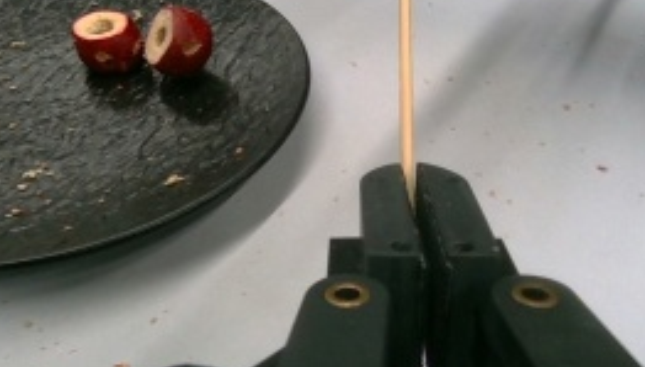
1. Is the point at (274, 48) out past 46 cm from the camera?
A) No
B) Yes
A)
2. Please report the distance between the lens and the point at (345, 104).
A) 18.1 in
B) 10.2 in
B)
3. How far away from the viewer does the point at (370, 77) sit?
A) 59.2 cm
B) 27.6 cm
B)
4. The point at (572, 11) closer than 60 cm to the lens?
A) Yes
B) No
A)
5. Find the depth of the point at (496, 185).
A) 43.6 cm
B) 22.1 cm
B)
